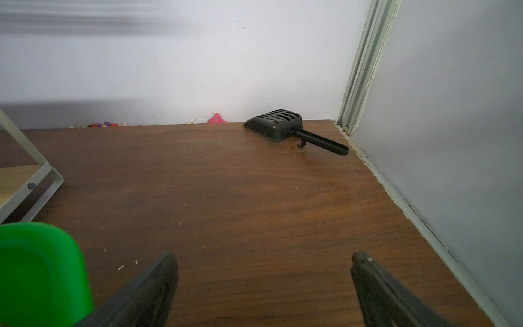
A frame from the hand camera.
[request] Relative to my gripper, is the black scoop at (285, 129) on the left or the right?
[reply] Right.
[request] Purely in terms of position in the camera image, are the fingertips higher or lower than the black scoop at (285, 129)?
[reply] Lower.
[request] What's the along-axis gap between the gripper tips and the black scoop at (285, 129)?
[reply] Around 296mm.
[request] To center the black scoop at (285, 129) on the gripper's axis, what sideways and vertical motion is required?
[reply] 43mm to the right; 27mm down.
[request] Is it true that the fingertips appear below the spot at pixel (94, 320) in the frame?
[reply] No.
